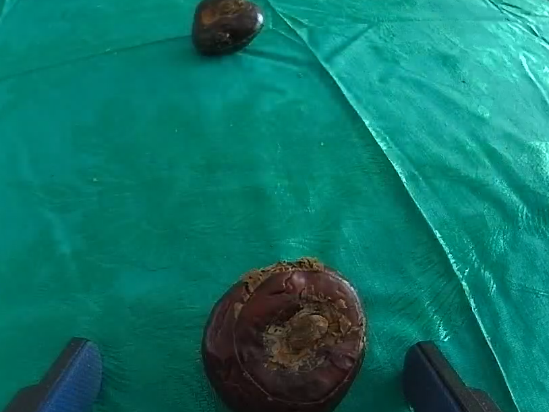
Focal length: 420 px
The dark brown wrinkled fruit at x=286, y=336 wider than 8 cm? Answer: no
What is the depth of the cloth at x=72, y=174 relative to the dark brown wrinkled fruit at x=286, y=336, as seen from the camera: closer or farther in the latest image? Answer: farther
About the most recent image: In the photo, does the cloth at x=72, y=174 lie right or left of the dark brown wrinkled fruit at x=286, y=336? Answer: left
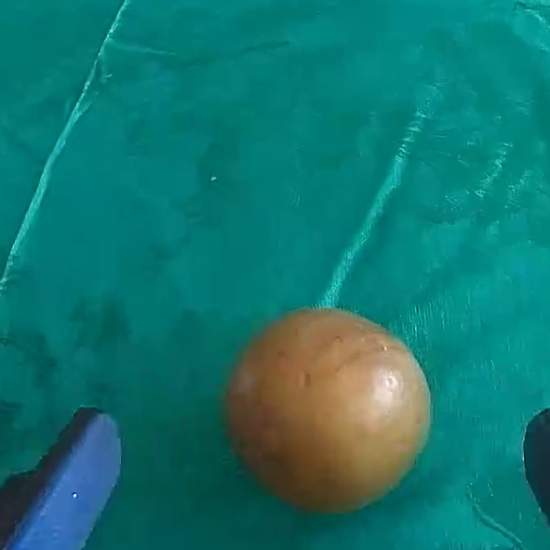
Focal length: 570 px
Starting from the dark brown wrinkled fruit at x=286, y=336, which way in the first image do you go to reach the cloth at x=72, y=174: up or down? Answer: up
